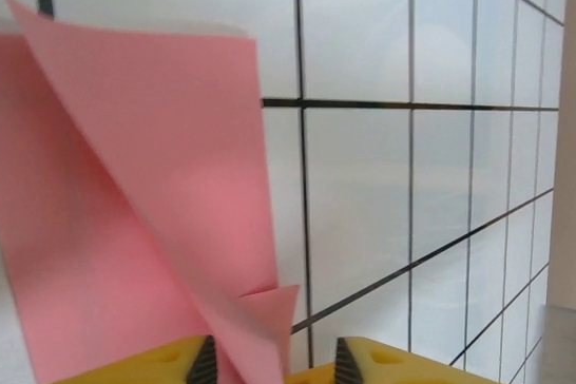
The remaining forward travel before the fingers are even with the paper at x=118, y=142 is 0.050m.
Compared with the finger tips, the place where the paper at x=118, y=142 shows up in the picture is higher.
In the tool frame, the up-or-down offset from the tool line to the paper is 0.033m up.
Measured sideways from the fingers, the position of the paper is 0.047m left.
